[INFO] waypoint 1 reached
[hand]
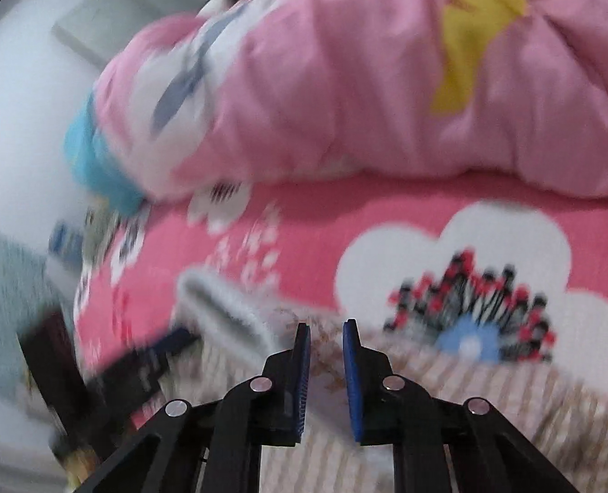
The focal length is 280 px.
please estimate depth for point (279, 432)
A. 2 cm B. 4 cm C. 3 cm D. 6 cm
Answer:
D
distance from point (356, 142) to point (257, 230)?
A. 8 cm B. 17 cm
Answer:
B
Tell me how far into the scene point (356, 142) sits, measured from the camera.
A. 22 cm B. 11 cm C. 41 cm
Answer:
A
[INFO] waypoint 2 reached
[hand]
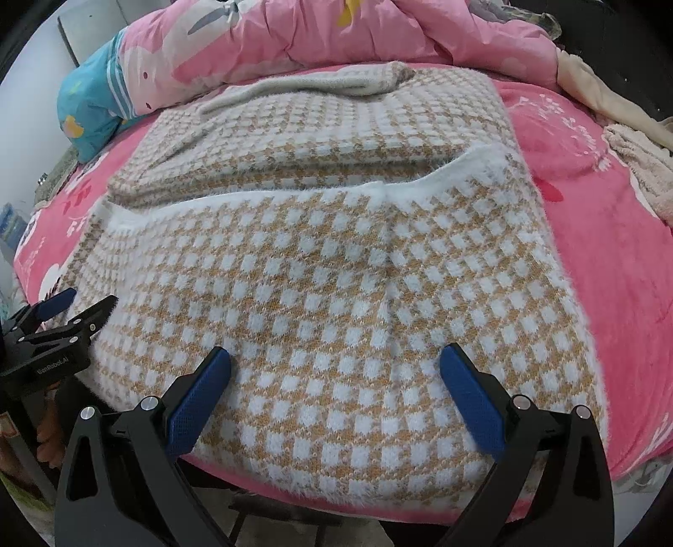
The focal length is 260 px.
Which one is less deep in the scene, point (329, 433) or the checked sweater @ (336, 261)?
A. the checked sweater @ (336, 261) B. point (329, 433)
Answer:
B
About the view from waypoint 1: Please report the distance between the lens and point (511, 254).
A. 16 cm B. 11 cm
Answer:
A
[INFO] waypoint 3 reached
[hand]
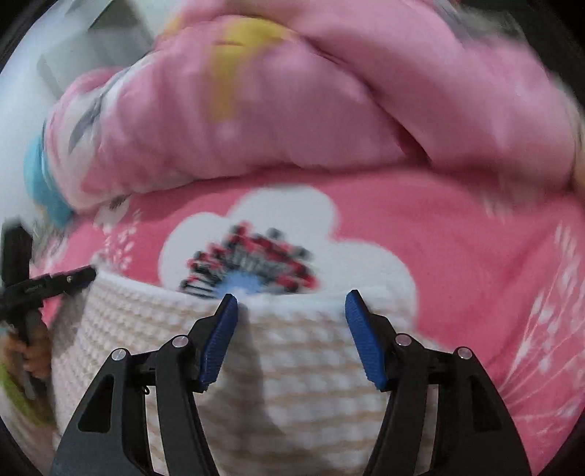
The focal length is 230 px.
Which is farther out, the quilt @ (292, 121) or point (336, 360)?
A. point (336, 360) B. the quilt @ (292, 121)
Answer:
B
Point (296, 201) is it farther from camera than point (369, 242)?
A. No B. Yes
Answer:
B
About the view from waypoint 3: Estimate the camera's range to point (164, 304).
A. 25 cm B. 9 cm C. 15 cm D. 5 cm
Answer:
C
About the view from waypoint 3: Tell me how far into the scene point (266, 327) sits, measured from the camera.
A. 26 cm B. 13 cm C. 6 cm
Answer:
B
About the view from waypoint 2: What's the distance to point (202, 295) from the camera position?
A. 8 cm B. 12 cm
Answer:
B
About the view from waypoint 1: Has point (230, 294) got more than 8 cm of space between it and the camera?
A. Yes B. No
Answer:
A
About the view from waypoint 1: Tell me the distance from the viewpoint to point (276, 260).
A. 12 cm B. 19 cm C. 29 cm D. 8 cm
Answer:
C
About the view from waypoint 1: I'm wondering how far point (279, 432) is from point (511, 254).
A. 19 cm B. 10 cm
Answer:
A
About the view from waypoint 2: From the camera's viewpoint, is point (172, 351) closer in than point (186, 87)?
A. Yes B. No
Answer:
A
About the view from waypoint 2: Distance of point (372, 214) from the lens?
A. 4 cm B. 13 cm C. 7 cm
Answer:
B
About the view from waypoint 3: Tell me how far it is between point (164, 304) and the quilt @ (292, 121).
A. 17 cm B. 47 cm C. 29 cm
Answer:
A
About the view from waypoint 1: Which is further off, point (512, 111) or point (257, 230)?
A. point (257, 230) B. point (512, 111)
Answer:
A
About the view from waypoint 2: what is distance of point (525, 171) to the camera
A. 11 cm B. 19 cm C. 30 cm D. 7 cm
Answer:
A
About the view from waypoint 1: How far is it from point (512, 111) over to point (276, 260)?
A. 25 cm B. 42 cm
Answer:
A
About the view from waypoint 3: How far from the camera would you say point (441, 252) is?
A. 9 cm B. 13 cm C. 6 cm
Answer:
B
